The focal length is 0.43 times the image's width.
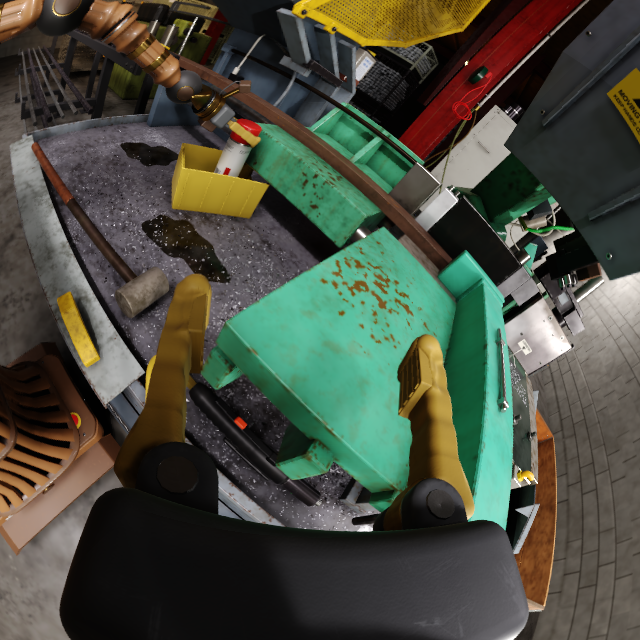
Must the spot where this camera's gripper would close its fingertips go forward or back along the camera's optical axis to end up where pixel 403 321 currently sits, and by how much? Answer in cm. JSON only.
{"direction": "forward", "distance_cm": 24.5}

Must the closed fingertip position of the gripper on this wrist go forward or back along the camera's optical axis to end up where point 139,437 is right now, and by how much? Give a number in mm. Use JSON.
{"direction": "back", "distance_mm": 84}

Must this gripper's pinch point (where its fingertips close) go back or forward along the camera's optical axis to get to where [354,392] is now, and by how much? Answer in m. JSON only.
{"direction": "forward", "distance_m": 0.124}

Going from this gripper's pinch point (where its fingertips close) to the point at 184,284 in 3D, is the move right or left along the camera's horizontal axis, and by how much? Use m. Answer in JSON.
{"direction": "left", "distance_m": 0.055}

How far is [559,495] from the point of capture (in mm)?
2014

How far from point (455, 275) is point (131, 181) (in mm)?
854

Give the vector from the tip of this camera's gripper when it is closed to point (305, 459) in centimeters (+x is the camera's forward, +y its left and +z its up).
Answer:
(9.2, 0.9, -12.1)

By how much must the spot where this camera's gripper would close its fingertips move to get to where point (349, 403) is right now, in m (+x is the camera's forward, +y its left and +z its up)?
(0.114, -0.031, -0.074)

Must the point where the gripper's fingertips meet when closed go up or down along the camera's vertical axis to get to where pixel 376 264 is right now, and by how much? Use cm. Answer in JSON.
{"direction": "up", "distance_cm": 9.3}

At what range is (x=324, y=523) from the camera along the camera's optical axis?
393 millimetres

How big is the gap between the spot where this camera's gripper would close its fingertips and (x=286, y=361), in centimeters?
11.0

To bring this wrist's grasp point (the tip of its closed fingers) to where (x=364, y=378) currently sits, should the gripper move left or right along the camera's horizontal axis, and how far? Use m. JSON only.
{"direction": "right", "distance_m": 0.049}

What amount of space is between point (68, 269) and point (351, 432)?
512mm

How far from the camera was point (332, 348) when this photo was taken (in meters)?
0.276

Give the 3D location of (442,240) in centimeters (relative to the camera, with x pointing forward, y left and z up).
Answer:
(64.5, -31.5, 20.4)

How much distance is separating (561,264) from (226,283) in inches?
29.76

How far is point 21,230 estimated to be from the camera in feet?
2.365

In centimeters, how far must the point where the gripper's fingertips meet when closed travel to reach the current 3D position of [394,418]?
18.5

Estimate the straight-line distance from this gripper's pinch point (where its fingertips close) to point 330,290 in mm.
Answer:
196

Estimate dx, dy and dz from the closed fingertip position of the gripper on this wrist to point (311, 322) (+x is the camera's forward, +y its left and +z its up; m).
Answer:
(0.145, 0.005, 0.002)
